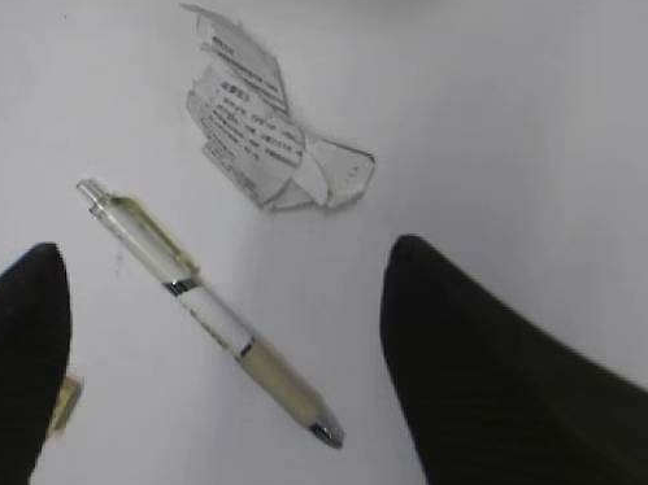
- the cream pen depth along approach from the gripper tips: 104mm
- alignment offset from the gripper's centerline to the cream pen: 6mm left / 87mm down
- tool tip to the paper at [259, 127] along axis: 112mm
- the paper left or right of hand: right
